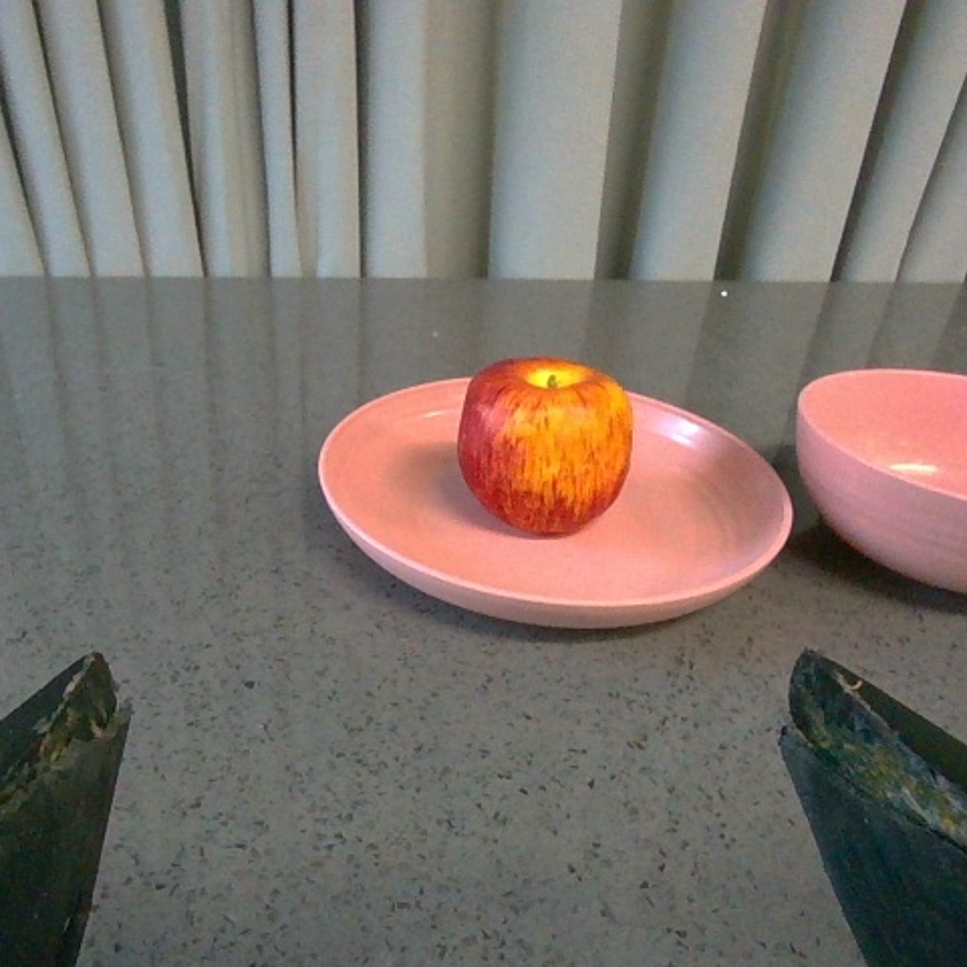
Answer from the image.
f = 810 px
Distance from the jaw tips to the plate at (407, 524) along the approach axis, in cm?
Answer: 21.3
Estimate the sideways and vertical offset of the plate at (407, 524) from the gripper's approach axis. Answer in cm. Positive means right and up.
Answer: 0.9, -11.3
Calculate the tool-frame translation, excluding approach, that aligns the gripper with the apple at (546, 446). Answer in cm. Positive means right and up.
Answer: 5.9, -6.6
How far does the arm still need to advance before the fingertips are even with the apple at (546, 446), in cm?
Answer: 19.3
